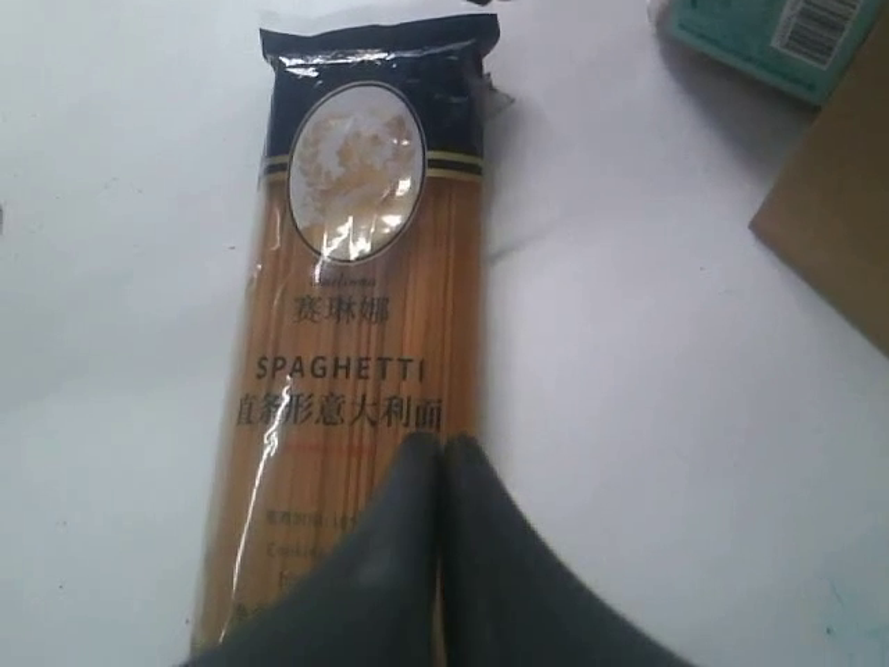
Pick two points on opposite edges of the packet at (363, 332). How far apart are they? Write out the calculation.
Actual size ≈ 8.4 cm
Endpoints: (245, 319), (480, 345)
Size in pixels = sqrt((480 - 245)^2 + (345 - 319)^2) = 236 px
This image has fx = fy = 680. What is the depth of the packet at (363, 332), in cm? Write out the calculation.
Distance = focal length * actual size / size in pixels = 680 * 8.4 / 236 = 24.2 cm
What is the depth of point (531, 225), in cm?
26.2
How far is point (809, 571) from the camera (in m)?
0.21
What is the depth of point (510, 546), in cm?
8.2
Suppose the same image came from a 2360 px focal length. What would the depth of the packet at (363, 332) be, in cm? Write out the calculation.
Distance = focal length * actual size / size in pixels = 2360 * 8.4 / 236 = 84.0 cm
